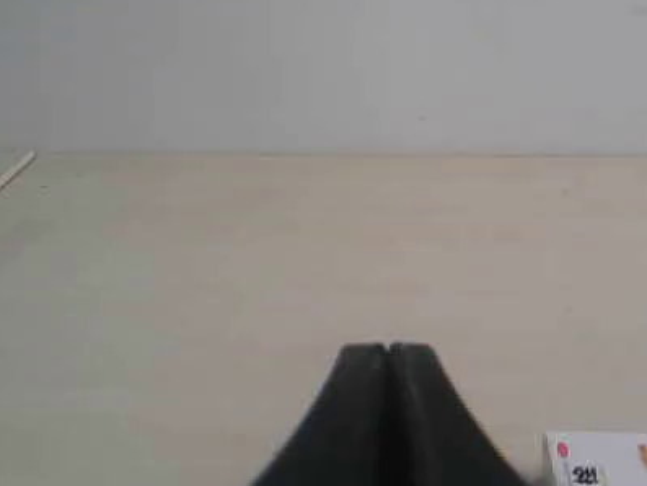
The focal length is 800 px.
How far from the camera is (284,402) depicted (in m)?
0.431

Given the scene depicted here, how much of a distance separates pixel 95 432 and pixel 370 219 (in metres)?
0.258

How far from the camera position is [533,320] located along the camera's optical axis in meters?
0.478

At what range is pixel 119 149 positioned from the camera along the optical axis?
0.728 meters

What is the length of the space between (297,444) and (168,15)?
2.024 feet

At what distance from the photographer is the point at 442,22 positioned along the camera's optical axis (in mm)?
634

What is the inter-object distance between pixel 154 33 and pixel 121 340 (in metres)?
0.291

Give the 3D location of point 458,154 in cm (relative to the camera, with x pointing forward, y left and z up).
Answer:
(69.6, -11.9, 7.8)

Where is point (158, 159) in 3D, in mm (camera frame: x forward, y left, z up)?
(725, 146, 75)

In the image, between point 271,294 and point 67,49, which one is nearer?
point 271,294

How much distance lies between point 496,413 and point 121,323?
0.232 metres

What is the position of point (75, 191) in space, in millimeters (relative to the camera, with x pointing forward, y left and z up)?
(673, 201, 43)

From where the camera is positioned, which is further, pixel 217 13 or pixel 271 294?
pixel 217 13

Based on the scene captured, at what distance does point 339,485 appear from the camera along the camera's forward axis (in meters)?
0.080

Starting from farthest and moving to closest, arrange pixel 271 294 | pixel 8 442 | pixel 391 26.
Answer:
pixel 391 26 > pixel 271 294 > pixel 8 442

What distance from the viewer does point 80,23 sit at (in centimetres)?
66.9

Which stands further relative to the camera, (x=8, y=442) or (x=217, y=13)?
(x=217, y=13)

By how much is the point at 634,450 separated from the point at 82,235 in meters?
0.418

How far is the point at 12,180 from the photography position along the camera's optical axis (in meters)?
0.702

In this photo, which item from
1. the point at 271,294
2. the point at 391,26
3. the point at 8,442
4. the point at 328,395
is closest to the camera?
the point at 328,395

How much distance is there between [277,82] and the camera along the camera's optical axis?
0.678 m

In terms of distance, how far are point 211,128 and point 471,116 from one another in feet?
0.748

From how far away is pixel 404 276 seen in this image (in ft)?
1.733
